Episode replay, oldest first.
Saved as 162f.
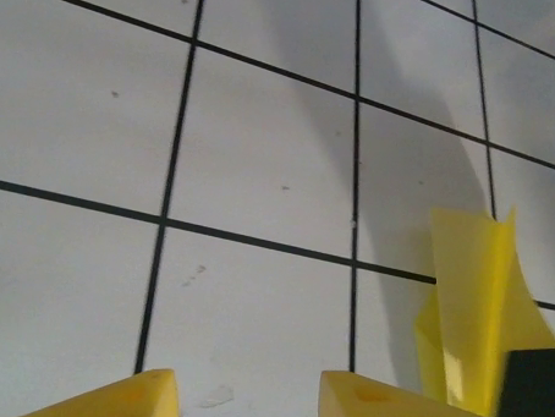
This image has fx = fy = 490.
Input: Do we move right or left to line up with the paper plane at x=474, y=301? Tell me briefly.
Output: The paper plane at x=474, y=301? right.
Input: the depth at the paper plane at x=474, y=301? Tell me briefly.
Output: 25.8 centimeters or so.
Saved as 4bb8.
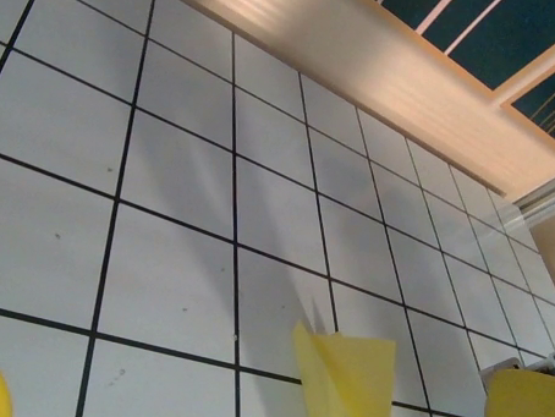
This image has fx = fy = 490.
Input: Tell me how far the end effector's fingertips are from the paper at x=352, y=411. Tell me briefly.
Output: It measures 23.8 centimeters.
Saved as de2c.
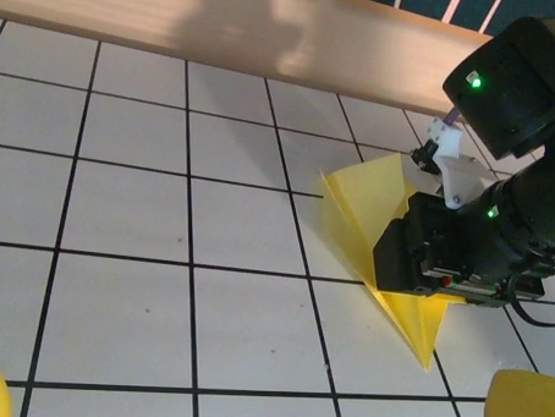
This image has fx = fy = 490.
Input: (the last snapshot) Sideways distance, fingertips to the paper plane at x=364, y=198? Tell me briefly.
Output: 11.3 centimeters to the right, roughly.
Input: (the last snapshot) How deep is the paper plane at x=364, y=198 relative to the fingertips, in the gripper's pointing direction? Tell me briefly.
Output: 34.3 centimeters along the approach axis.
